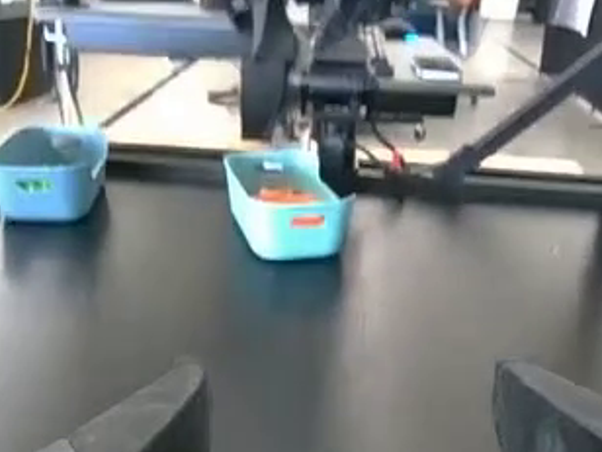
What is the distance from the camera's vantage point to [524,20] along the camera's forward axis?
17.169ft

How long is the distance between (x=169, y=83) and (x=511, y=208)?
3.837 metres

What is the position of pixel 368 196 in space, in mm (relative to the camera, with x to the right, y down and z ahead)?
(78, -33, 741)

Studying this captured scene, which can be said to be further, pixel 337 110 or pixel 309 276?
pixel 337 110

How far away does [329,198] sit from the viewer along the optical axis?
0.615 m

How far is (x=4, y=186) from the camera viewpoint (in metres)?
0.611

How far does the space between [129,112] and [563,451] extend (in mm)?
3680

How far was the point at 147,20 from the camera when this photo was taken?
1052 mm

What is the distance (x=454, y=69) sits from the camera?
114.6 centimetres

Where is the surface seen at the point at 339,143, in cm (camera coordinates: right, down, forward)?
(4.3, -9.2, 72.8)

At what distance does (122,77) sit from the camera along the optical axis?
430.9cm

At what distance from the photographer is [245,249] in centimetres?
59.2

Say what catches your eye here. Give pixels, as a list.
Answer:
- teal basket [288, 204]

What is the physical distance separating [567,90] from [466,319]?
1.141 ft

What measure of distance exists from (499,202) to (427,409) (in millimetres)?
403

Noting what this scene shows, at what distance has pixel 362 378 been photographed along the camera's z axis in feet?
1.391

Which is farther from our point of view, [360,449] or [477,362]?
[477,362]

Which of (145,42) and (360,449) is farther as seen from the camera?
(145,42)
